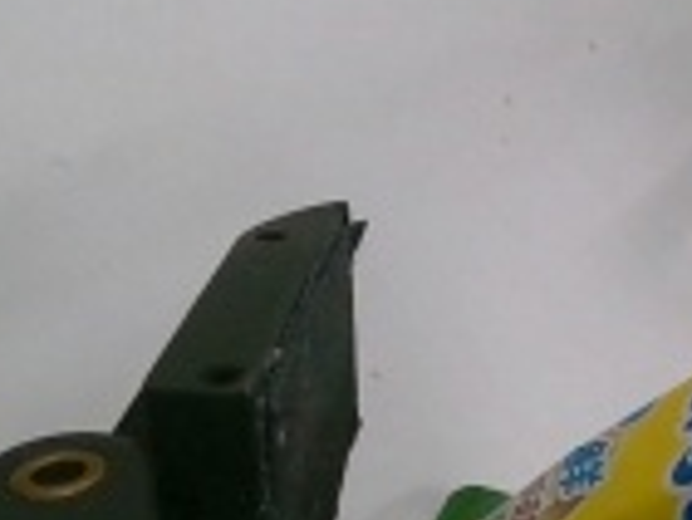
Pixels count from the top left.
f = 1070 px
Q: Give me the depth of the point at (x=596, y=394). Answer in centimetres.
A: 29.0 centimetres.
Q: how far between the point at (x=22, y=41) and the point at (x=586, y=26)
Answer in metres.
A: 0.184 metres.
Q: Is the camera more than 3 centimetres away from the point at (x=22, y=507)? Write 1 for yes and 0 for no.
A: 1
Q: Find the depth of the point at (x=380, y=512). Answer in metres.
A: 0.251 metres.
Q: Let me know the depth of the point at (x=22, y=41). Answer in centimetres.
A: 27.6 centimetres.
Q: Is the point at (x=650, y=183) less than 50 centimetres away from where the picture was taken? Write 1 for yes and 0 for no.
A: 1
